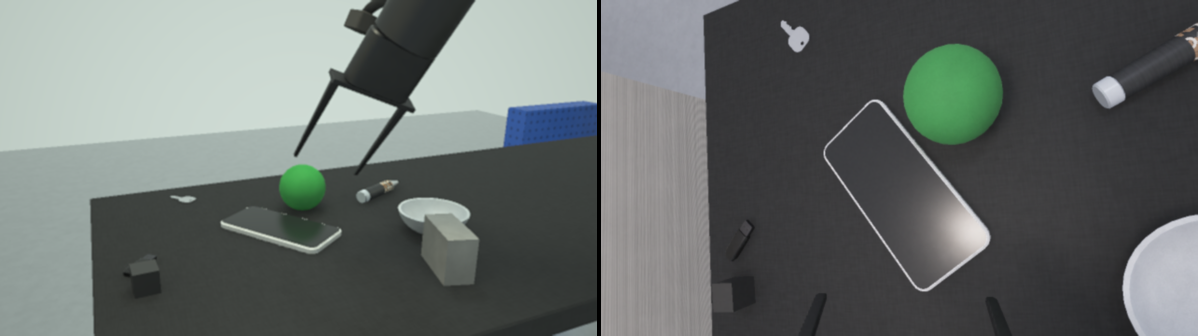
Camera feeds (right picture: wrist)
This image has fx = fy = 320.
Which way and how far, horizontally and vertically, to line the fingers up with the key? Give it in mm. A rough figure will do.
109 millimetres left; 120 millimetres up
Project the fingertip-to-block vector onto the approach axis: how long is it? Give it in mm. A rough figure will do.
110 millimetres
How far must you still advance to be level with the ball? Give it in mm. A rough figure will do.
70 millimetres
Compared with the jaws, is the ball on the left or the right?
Right
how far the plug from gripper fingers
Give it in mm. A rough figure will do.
234 millimetres
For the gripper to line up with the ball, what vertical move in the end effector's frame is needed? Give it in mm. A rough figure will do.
86 millimetres up
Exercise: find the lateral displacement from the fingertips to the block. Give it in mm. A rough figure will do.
160 millimetres left
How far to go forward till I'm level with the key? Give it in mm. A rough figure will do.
215 millimetres
